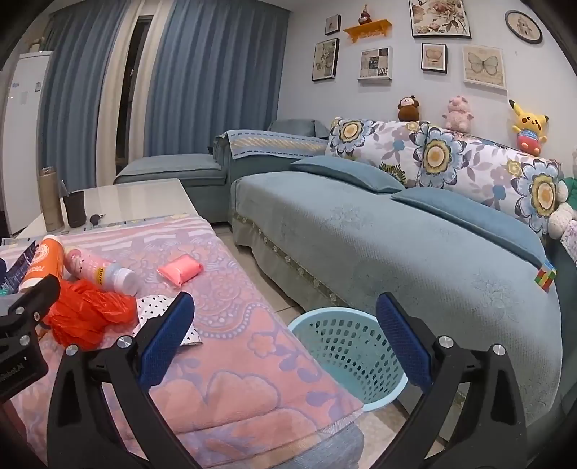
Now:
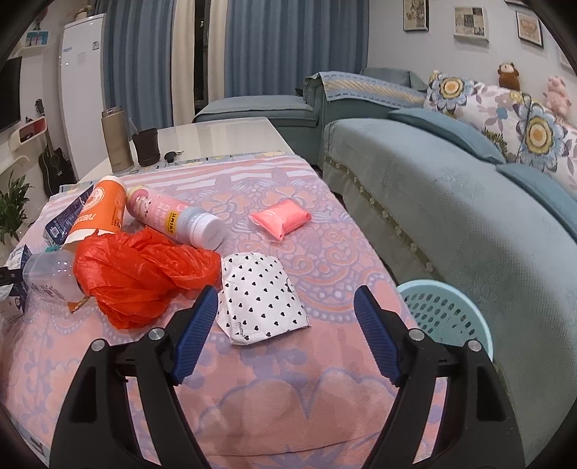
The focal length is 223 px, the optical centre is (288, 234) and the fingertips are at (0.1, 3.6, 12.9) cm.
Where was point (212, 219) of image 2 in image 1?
[129, 272]
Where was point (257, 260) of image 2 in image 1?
[161, 300]
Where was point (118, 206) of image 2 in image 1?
[59, 262]
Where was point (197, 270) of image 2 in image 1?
[120, 308]
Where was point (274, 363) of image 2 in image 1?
[178, 368]
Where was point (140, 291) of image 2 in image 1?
[82, 322]
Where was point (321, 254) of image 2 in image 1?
[210, 293]
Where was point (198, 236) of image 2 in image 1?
[119, 285]
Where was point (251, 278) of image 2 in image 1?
[157, 311]
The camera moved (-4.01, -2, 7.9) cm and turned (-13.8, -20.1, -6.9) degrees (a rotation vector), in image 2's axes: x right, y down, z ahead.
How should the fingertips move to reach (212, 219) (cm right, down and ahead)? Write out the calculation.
Match in image 1: (129, 272)
Lens distortion: too large to triangulate
Depth ≈ 22.1 cm
Right of the camera ≈ -7.9 cm
Down from the camera ≈ -1.5 cm
Offset = (right, down, depth) − fingertips = (-7.9, -1.5, 22.1) − (0.1, 3.6, 12.9) = (-8.0, -5.1, 9.2) cm
If I closed now, would that point be between the fingertips? no
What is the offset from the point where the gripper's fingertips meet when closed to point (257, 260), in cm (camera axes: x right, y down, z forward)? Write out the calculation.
Match in image 1: (161, 300)
Lens distortion: too large to triangulate
Depth ≈ 20.0 cm
Right of the camera = (x − centre x) × depth ÷ focal length = (257 − 288) × 20.0 ÷ 223 = -2.8 cm
Down from the camera = (y − centre y) × depth ÷ focal length = (260 − 234) × 20.0 ÷ 223 = 2.3 cm
Offset = (right, down, depth) − fingertips = (-2.8, 2.3, 20.0) − (0.1, 3.6, 12.9) = (-2.9, -1.3, 7.1) cm
If I closed now, would that point be between the fingertips? no
